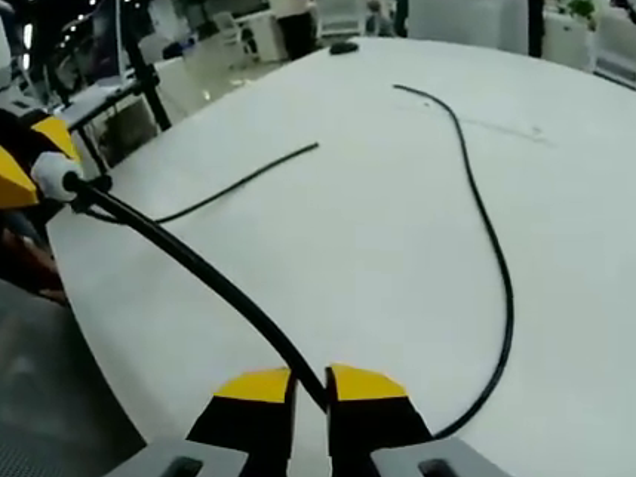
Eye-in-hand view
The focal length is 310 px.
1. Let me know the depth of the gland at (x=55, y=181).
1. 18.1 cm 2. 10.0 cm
2.
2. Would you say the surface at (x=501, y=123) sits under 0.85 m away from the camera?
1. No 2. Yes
2.
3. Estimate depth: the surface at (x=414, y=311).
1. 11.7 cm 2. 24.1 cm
2.
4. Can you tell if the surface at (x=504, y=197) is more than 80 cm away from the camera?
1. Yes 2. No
2.
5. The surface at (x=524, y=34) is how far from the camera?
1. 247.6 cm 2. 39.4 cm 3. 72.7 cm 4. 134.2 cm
3.
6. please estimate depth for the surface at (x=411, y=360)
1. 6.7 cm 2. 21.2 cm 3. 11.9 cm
2.
